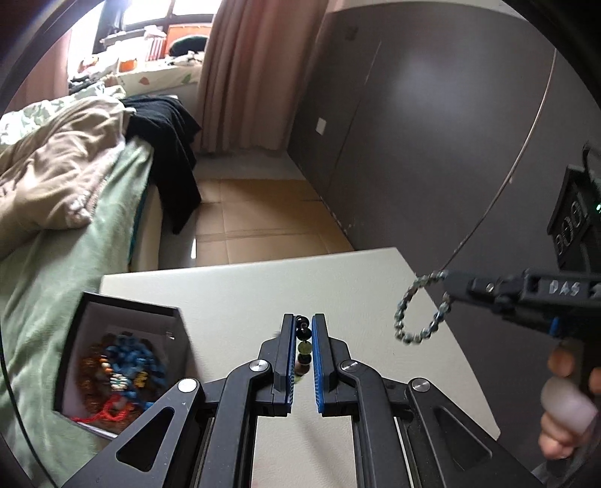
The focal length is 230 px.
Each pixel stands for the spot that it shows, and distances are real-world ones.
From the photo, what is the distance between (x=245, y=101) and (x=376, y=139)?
90.4cm

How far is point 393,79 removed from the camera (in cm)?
63.5

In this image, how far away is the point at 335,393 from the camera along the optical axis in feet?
0.227

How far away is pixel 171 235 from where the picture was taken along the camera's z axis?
84.7 cm

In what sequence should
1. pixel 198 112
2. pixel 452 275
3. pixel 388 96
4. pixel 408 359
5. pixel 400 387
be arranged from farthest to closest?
pixel 198 112 → pixel 388 96 → pixel 408 359 → pixel 452 275 → pixel 400 387

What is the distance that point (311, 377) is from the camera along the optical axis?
204mm

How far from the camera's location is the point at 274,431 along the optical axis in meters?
0.159

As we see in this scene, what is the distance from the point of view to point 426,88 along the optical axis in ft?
1.712

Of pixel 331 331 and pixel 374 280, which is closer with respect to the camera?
pixel 331 331

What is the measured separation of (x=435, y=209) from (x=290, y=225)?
0.636 m

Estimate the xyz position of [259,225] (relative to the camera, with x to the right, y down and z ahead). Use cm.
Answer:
(-18.7, -15.7, 100.4)

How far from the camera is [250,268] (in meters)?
0.274

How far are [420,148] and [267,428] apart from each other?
0.809 meters

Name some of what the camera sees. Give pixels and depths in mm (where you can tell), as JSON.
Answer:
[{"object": "thin cable", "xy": [517, 160]}, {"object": "mixed-bead bracelet", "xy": [303, 349]}, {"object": "open box", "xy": [124, 357], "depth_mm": 132}, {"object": "tan blanket", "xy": [49, 169]}, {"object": "table", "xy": [244, 293], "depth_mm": 250}]

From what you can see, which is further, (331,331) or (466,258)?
(466,258)

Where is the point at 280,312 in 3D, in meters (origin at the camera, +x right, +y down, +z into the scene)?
(-0.024, 0.056, 0.244)

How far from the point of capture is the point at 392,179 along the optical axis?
30.27 inches

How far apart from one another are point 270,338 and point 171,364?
4.24 inches
